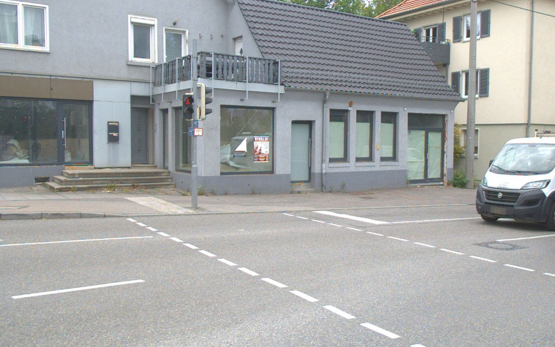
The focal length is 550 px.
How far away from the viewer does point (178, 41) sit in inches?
849

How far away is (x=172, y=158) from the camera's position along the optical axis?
19859 millimetres

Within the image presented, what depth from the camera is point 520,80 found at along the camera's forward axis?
26240 mm

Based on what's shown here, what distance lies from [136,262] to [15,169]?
1258cm

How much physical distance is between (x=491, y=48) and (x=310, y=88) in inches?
519

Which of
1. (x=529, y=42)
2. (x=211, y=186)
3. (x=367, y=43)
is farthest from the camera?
(x=529, y=42)

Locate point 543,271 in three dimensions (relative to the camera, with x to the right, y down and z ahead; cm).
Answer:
(402, 141, 820)

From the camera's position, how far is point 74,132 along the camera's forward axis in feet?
75.8

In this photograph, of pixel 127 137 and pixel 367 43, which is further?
pixel 367 43

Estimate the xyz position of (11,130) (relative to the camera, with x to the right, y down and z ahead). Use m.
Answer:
(-13.41, -2.06, 28.33)

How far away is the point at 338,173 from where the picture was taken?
20441mm

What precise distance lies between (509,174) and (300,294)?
903cm

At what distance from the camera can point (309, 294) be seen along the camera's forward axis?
21.1 ft

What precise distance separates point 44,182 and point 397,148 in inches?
519

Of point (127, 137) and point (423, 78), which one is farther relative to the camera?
point (423, 78)

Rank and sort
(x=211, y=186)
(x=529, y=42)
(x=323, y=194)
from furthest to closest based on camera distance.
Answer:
(x=529, y=42)
(x=323, y=194)
(x=211, y=186)

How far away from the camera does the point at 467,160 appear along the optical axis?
23.8 metres

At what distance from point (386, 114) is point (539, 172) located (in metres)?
9.22

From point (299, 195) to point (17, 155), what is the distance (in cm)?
985

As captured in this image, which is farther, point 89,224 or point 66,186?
point 66,186

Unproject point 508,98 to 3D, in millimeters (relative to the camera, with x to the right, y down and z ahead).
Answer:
(11391, -3524, 26811)

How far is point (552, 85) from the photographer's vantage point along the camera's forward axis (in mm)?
27110

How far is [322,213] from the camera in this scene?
49.3ft
